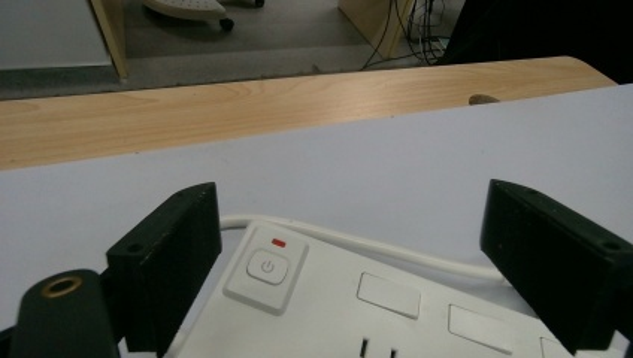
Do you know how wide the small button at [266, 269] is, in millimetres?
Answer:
12 millimetres
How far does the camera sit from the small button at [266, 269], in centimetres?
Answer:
15.0 centimetres
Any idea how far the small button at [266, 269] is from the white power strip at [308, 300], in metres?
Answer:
0.024 metres
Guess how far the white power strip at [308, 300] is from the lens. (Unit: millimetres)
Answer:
146 millimetres
